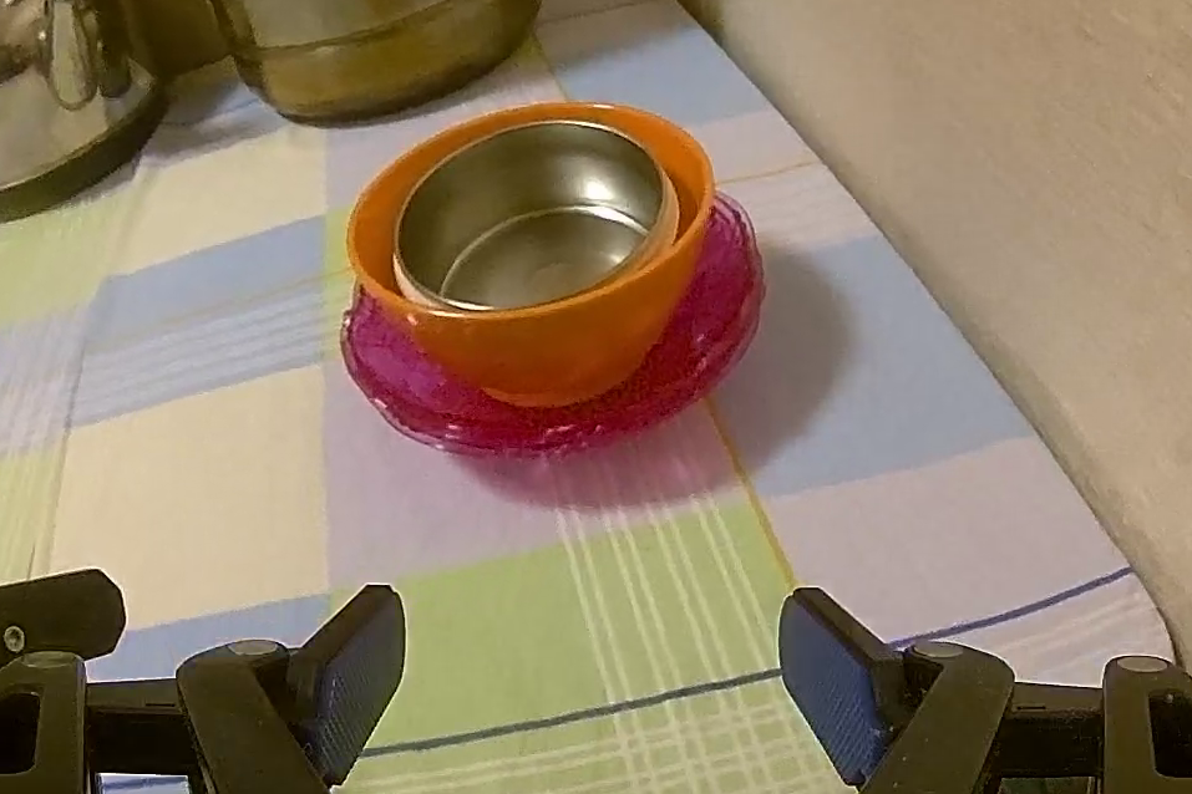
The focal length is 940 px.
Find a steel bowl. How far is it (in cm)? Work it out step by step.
Position in the image: (528, 215)
Edge pixels: (394, 245), (668, 183)
Apparent size = √((668 - 394)² + (245 - 183)²) = 281 px
Physical size ≈ 11.6 cm
Distance from the camera = focal length · physical size / apparent size = 940 · 11.6 / 281 = 38.8 cm
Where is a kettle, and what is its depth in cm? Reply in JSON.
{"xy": [36, 86], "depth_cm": 63.0}
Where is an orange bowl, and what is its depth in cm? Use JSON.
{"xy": [542, 356], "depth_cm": 34.6}
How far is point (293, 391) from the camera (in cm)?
46.1
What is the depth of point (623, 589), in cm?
34.2
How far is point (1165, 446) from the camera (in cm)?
27.8
